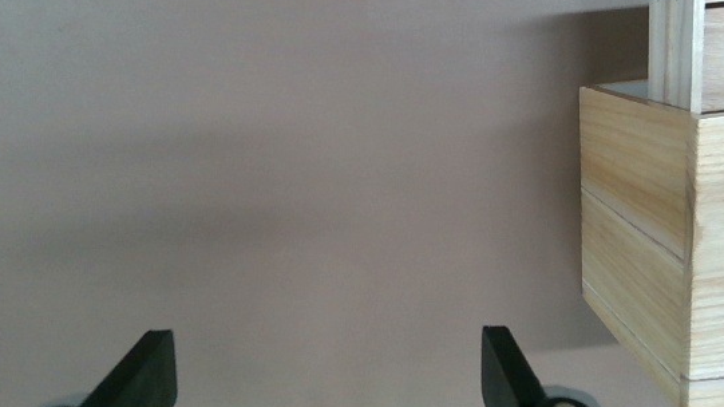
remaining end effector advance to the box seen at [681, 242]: 245 mm
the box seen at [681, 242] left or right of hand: right
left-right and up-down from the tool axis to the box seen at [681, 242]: right 264 mm, down 41 mm
